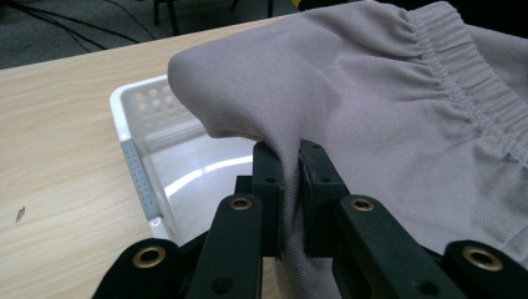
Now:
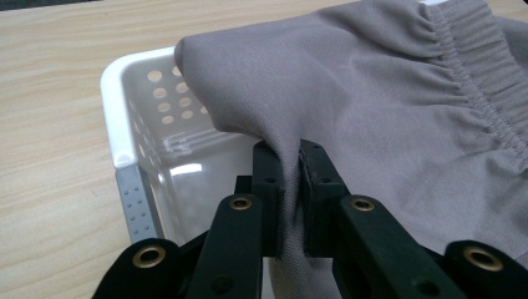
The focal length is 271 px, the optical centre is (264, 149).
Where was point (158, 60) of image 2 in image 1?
[140, 87]
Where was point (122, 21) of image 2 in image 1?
[115, 64]
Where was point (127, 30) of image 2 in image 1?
[119, 69]
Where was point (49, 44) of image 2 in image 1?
[67, 83]
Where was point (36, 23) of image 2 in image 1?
[58, 69]
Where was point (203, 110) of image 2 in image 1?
[171, 116]
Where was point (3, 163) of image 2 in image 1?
[46, 158]
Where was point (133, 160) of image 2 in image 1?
[130, 138]
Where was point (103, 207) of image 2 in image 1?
[111, 180]
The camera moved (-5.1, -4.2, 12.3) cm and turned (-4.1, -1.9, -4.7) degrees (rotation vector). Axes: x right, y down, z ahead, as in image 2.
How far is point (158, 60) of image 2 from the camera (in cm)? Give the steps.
In image 1: (140, 87)
Lens distortion: small
Without the rotation = (140, 87) rotated by (4.1, 1.9, 4.7) degrees = (155, 58)
Disparity in x = 155 - 158 = -3 px, too small to triangulate
Depth by eye ~ 15.5 cm
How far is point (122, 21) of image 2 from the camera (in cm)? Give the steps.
In image 1: (115, 64)
Lens distortion: small
Without the rotation = (115, 64) rotated by (4.1, 1.9, 4.7) degrees = (131, 32)
Disparity in y = 32 - 21 = 11 px
Pixels from centre = 32 - 149 = -117 px
Depth = (focal length * move down - pixels from centre * move ahead) / disparity = (271 * (-4.2) - (-117) * 12.3) / 11 = (-1138.2 - (-1439.1)) / 11 = 300.9 / 11 = 27.4 cm
